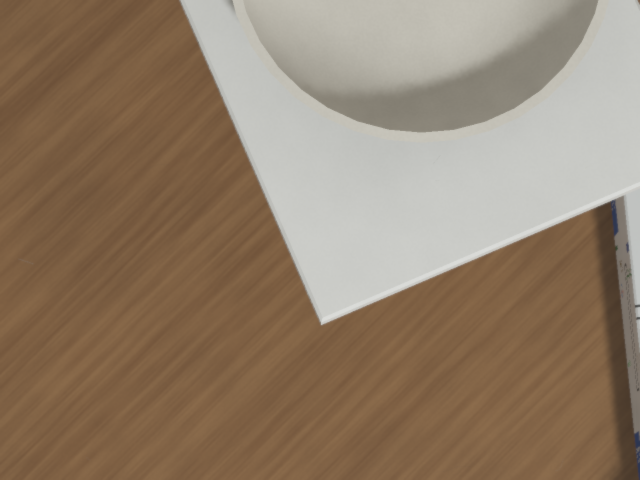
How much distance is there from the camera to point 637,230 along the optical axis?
947 millimetres

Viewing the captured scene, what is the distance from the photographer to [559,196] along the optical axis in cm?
74.0

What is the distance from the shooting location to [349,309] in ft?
2.41

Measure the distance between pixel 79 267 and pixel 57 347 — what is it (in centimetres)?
3.3

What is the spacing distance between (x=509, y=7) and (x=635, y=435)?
0.28 m

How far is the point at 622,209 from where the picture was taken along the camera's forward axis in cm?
95.6

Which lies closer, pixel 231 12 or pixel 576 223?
pixel 231 12

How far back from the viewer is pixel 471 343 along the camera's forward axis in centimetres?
97.8

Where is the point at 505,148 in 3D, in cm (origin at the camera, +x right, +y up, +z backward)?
(5.6, 2.8, -74.2)

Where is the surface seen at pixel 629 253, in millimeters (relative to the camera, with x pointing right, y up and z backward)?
(119, -5, -946)

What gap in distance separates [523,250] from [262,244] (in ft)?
0.34

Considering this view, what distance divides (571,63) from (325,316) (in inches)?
4.11

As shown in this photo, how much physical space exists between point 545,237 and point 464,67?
0.834 feet

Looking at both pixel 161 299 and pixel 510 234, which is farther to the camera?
pixel 161 299

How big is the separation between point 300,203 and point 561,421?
269 millimetres

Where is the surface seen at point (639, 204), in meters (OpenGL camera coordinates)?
(0.123, 0.014, -0.948)

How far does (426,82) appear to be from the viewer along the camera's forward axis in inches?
29.11

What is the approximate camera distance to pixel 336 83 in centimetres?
73.3

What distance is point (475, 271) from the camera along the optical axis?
98.3cm

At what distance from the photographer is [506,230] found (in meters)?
0.74
